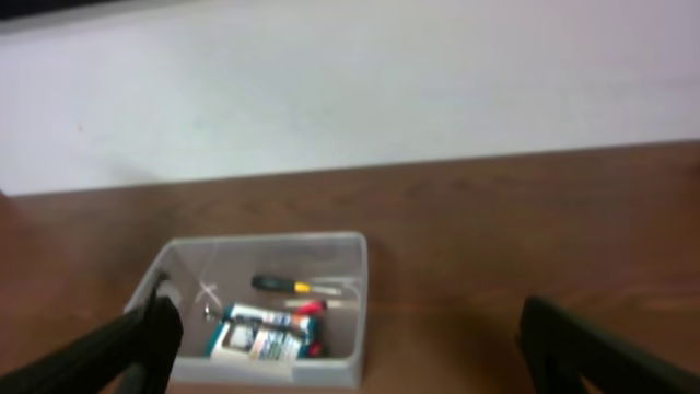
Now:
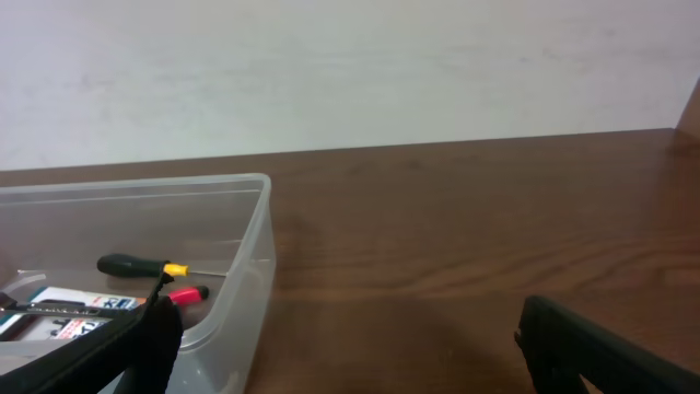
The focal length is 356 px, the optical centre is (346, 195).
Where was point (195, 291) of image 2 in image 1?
[318, 304]
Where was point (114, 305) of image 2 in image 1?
[280, 321]
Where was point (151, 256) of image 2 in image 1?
[282, 273]
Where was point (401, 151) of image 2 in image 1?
[452, 165]
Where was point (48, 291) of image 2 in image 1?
[236, 306]
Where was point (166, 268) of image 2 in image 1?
[296, 286]
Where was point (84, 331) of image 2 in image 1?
[270, 339]
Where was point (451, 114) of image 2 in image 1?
[495, 133]
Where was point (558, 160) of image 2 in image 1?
[586, 178]
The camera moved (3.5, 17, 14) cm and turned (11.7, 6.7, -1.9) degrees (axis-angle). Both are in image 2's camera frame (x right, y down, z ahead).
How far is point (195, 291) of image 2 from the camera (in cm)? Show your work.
Match in image 1: (318, 304)
Lens distortion: small
Corrected for the turn = (318, 304) rotated by (-11.7, -6.7, 1.9) degrees = (266, 391)
Shift in y = 391 - 291 = 100 px
Pixels from centre = 391 - 195 = 196 px
Depth = (focal length * move down - pixels from centre * move ahead) / shift = (356 * 17 - 196 * 14) / 100 = (6052 - 2744) / 100 = 3308 / 100 = 33.1 cm
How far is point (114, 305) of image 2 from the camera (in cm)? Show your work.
Match in image 1: (280, 321)
Lens distortion: small
Corrected for the turn = (280, 321) rotated by (-11.7, -6.7, 1.9) degrees = (220, 413)
Shift in y = 413 - 305 = 108 px
Pixels from centre = 413 - 195 = 218 px
Depth = (focal length * move down - pixels from centre * move ahead) / shift = (356 * 17 - 218 * 14) / 108 = (6052 - 3052) / 108 = 3000 / 108 = 27.8 cm
